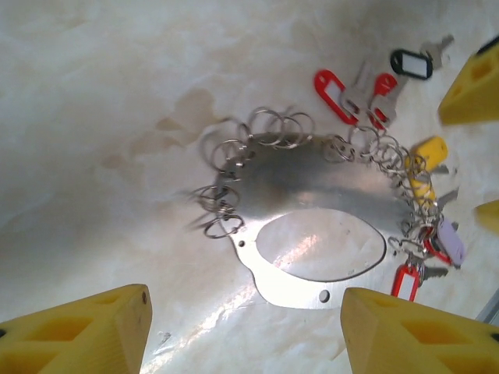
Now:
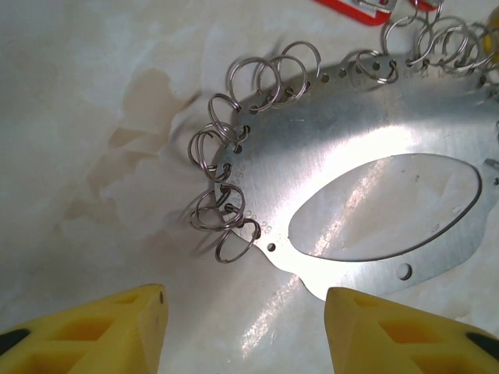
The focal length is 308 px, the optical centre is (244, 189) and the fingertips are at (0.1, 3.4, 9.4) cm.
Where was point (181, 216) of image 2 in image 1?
[186, 197]
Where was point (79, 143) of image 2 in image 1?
[135, 116]
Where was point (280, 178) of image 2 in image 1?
[264, 195]
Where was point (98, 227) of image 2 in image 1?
[123, 182]
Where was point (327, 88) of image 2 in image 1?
[310, 149]
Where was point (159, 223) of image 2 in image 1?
[169, 195]
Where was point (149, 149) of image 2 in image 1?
[182, 140]
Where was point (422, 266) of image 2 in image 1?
[337, 296]
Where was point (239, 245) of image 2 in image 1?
[220, 233]
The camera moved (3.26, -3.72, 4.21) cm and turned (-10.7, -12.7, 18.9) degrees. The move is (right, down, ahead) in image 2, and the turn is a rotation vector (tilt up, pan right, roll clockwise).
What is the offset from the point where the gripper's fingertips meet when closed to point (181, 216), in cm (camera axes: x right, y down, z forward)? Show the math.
Same point in image 1: (186, 197)
Lens distortion: small
Without the rotation = (186, 197) rotated by (10.7, 12.7, -18.9) degrees = (250, 147)
Parallax in x = 250 − 181 = 69 px
Pixels from centre = 250 − 244 = 6 px
Depth = (focal length × move right − pixels from centre × move ahead) / parallax = (308 × 3.26 − 6 × 4.21) / 69 = (1004.08 − 25.26) / 69 = 978.82 / 69 = 14.2 cm
Right of the camera = (x − centre x) × depth / focal length = (181 − 244) × 14.2 / 308 = -2.9 cm
Down from the camera = (y − centre y) × depth / focal length = (216 − 189) × 14.2 / 308 = 1.2 cm
Offset = (right, down, depth) − fingertips = (-2.9, 1.2, 14.2) − (0.1, 3.4, 9.4) = (-3.0, -2.2, 4.8) cm
Is that point where the fingertips would close? no
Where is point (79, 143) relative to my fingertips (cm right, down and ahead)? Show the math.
Same point in image 1: (135, 116)
Lens distortion: small
Without the rotation = (135, 116) rotated by (10.7, 12.7, -18.9) degrees = (176, 88)
Parallax in x = 176 − 79 = 97 px
Pixels from centre = 176 − 244 = -68 px
Depth = (focal length × move right − pixels from centre × move ahead) / parallax = (308 × 3.26 − (-68) × 4.21) / 97 = (1004.08 − (-286.28)) / 97 = 1290.36 / 97 = 13.3 cm
Right of the camera = (x − centre x) × depth / focal length = (79 − 244) × 13.3 / 308 = -7.1 cm
Down from the camera = (y − centre y) × depth / focal length = (143 − 189) × 13.3 / 308 = -2.0 cm
Offset = (right, down, depth) − fingertips = (-7.1, -2.0, 13.3) − (0.1, 3.4, 9.4) = (-7.2, -5.4, 3.9) cm
Is that point where the fingertips would close? no
